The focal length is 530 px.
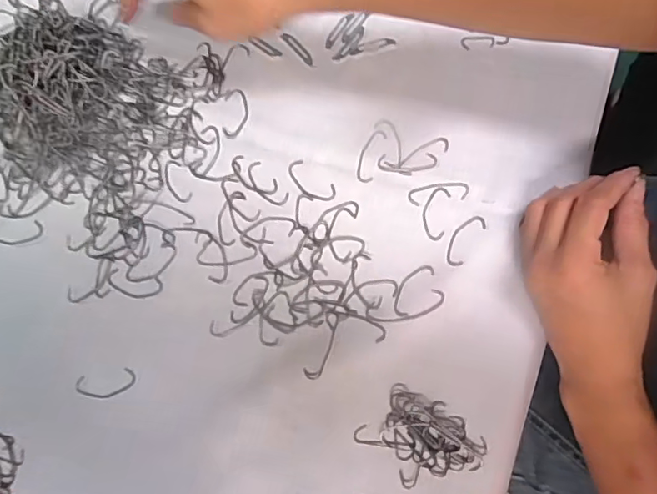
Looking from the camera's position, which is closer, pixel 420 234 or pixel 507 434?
pixel 507 434

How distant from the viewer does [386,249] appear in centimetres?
35.9

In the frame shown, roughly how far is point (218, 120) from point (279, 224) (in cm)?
9.0

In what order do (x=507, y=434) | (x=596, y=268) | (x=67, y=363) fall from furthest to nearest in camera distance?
(x=67, y=363) > (x=507, y=434) > (x=596, y=268)

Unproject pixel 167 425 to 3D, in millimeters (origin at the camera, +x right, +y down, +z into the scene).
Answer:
(-103, 115, 343)

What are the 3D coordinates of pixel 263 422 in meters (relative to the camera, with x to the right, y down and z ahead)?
(-0.041, 0.112, 0.337)

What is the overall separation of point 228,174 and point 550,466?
31.9 cm

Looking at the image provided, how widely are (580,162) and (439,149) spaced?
9.6 centimetres

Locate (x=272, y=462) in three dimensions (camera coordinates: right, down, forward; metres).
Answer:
(-0.035, 0.135, 0.330)

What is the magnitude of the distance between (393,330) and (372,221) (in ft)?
0.25

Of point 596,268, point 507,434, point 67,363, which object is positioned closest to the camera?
point 596,268

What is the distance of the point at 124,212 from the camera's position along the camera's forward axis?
1.240ft

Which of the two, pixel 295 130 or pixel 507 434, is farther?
pixel 295 130

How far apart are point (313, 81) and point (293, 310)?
0.17 meters

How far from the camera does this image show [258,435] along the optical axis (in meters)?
0.34

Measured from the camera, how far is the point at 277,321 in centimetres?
35.2

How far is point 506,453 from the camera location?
318 mm

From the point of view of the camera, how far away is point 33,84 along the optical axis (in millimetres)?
366

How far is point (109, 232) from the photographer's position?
1.233 ft

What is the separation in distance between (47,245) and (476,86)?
1.053 feet

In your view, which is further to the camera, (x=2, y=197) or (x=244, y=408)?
(x=2, y=197)

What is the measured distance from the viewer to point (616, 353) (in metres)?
0.29

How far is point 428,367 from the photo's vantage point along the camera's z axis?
33.6cm
